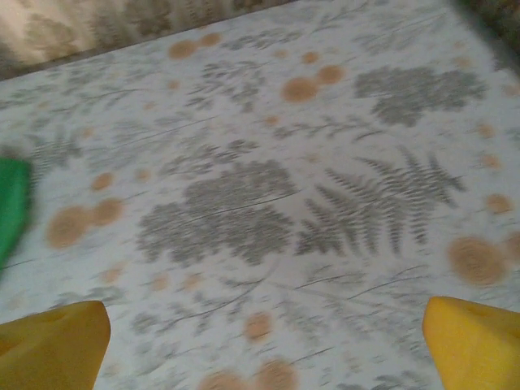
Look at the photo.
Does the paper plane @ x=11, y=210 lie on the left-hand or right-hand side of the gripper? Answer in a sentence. I'm going with left.
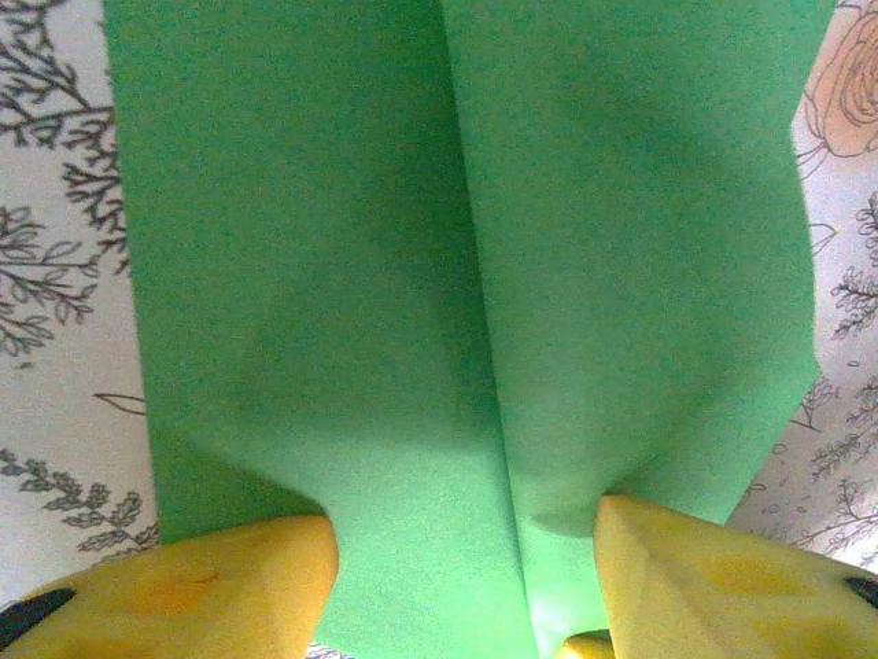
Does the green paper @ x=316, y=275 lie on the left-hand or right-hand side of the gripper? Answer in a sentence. I'm going with left.
